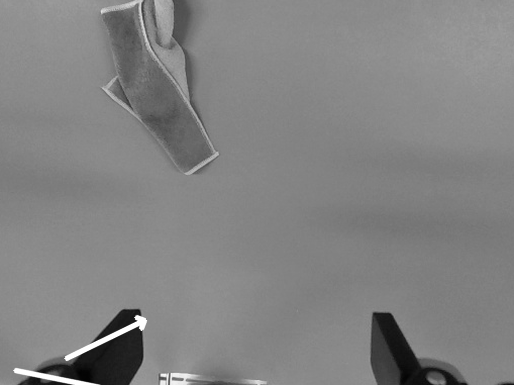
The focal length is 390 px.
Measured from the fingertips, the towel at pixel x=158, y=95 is 443 mm away.
